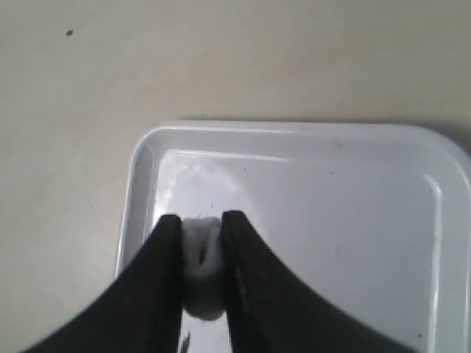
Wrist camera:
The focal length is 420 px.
The side offset from the fingertips to the tray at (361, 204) works out to 0.08 m right.
The forward offset of the tray from the gripper's fingertips along the tool axis is 0.07 m.
